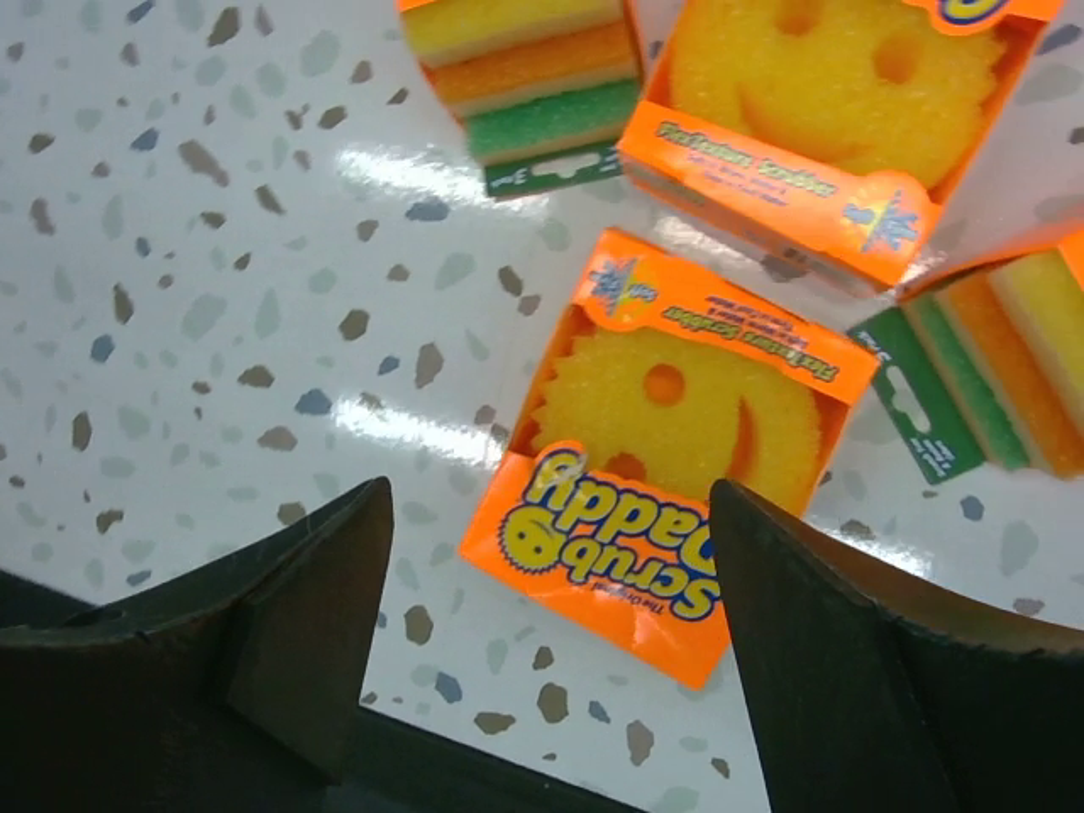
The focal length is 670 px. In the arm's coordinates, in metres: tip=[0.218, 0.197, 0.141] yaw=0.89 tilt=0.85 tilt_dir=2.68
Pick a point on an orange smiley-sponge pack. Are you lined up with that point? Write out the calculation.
Orange smiley-sponge pack: at (674, 385)
Where the gripper would land if it went straight down: (613, 453)
Offset right in the image ~ 0.021 m
Offset up in the image ~ 0.023 m
Image right, in the arm's axes = (cos(yaw), sin(yaw)) = (cos(0.89), sin(0.89)) = (0.629, 0.777)
Image up, in the arm's axes = (-sin(yaw), cos(yaw)) = (-0.777, 0.629)
Move = offset right * image right + offset up * image up = 0.021 * (0.629, 0.777) + 0.023 * (-0.777, 0.629) = (-0.005, 0.031) m
New position = tip + move = (0.218, 0.197) + (-0.005, 0.031) = (0.213, 0.228) m
Distance to move = sqrt((-0.005)**2 + 0.031**2) = 0.031 m
Lined up (within 0.02 m)? 0.031 >= 0.02, so no
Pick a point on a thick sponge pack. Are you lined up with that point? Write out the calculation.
Thick sponge pack: at (837, 83)
Where the gripper would land if it went straight down: (613, 453)
Offset right in the image ~ 0.071 m
Offset up in the image ~ 0.118 m
Image right, in the arm's axes = (cos(yaw), sin(yaw)) = (cos(0.89), sin(0.89)) = (0.629, 0.777)
Image up, in the arm's axes = (-sin(yaw), cos(yaw)) = (-0.777, 0.629)
Move = offset right * image right + offset up * image up = 0.071 * (0.629, 0.777) + 0.118 * (-0.777, 0.629) = (-0.047, 0.129) m
New position = tip + move = (0.218, 0.197) + (-0.047, 0.129) = (0.171, 0.326) m
Distance to move = sqrt((-0.047)**2 + 0.129**2) = 0.137 m
Lined up (within 0.02 m)? 0.137 >= 0.02, so no
